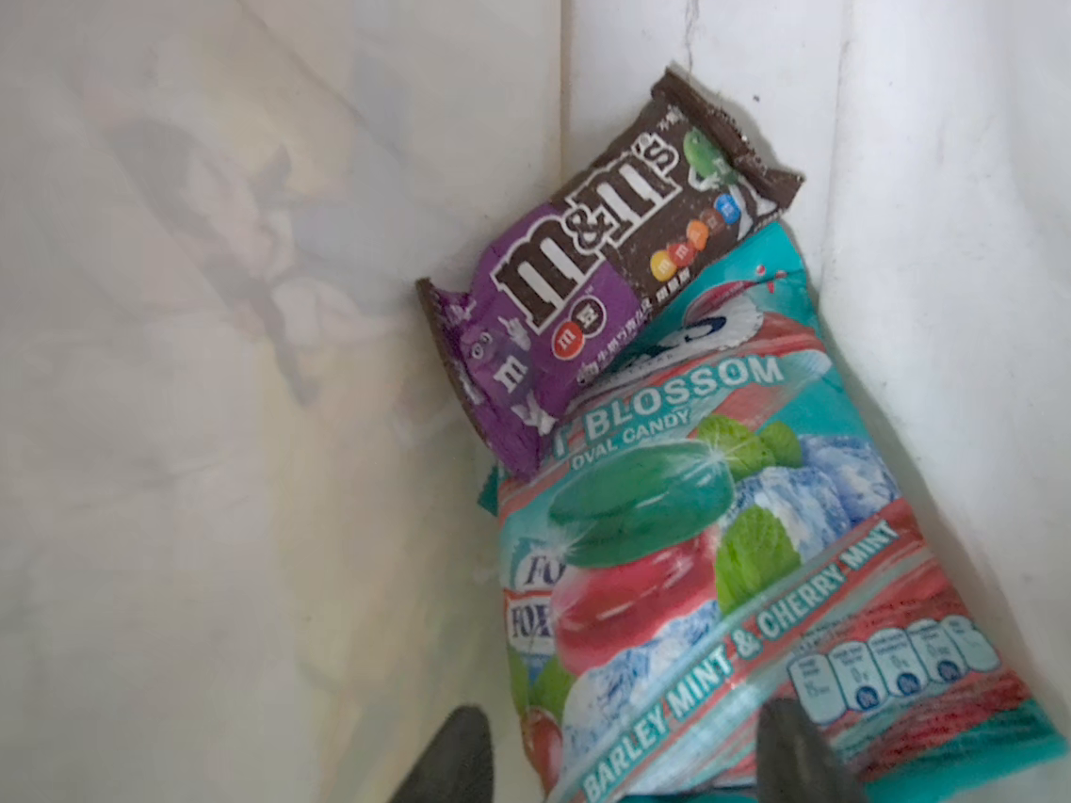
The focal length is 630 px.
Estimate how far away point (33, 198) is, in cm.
9.8
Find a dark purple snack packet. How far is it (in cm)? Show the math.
Location: (678, 190)
Edge pixels: (459, 395), (726, 114)
Apparent size = √((726 - 459)² + (395 - 114)²) = 388 px
Actual size ≈ 12.2 cm
Depth = focal length × actual size / apparent size = 630 × 12.2 / 388 = 19.8 cm
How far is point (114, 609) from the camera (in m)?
0.101
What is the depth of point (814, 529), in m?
0.152
